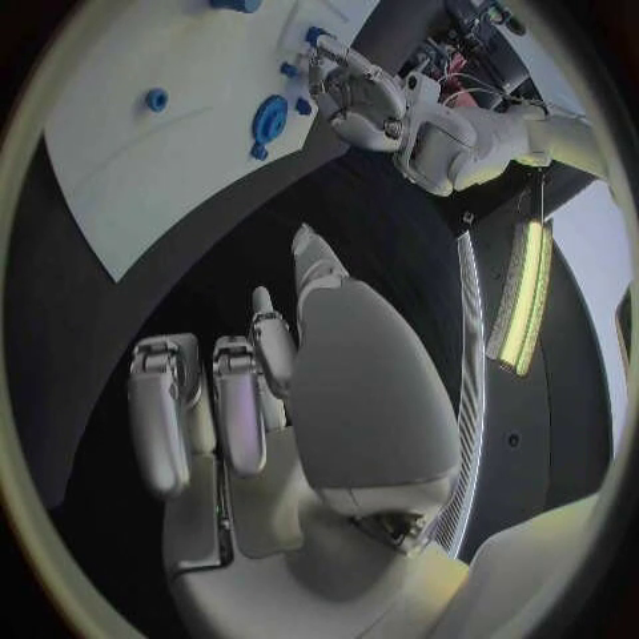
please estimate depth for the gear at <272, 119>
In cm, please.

around 17.4cm

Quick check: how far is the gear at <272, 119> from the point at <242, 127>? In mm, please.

around 39mm

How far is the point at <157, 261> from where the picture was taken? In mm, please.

around 186mm

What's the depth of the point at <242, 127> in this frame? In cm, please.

around 16.4cm

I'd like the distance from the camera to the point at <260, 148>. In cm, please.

around 20.7cm

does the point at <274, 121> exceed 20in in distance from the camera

no

